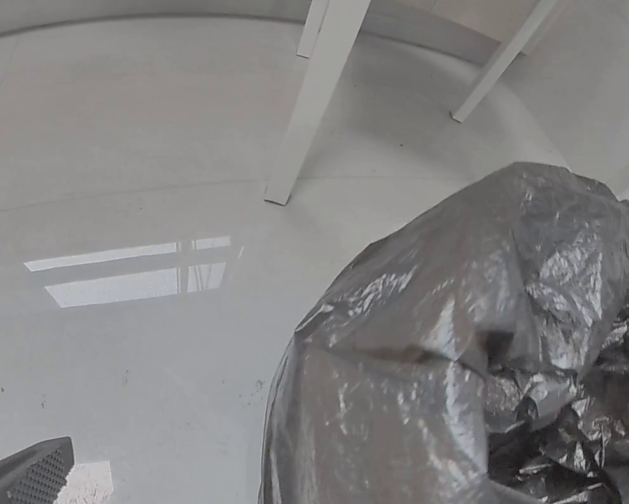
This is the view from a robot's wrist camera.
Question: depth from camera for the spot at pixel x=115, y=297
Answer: 26.5 cm

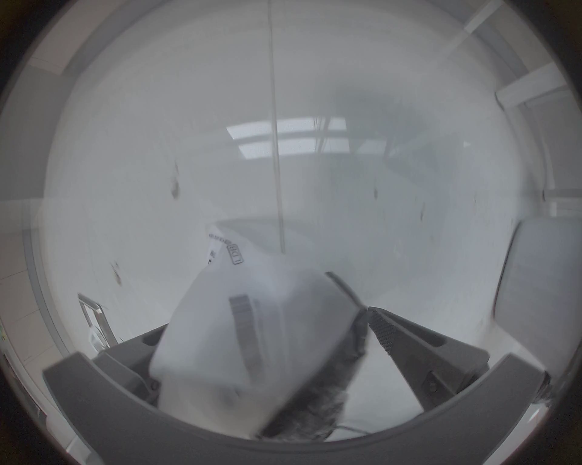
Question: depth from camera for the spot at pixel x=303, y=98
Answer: 10.7 cm

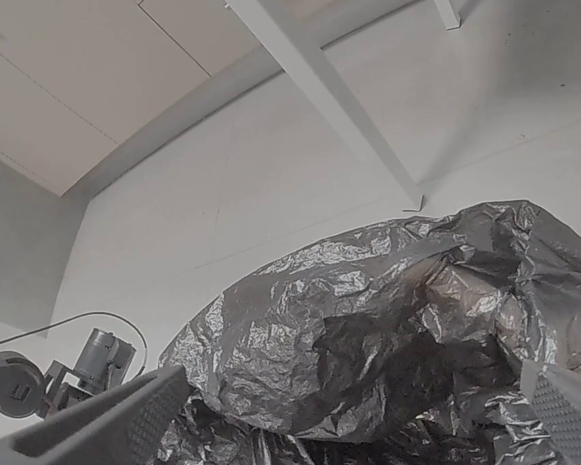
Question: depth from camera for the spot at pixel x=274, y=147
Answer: 67.5 cm

